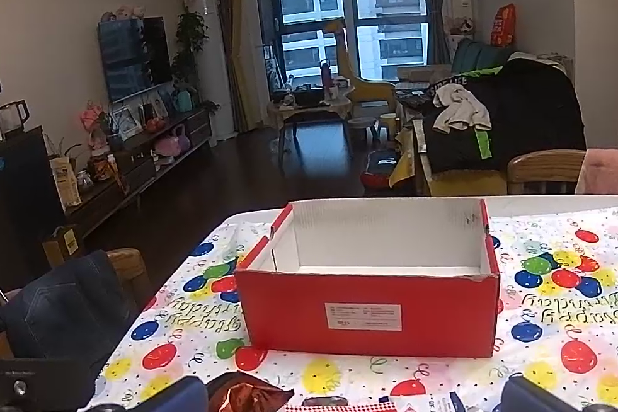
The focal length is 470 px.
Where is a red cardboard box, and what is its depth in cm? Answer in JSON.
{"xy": [351, 276], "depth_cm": 47.2}
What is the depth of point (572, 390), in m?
0.438
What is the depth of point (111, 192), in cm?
282.0
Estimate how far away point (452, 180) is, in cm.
231.1
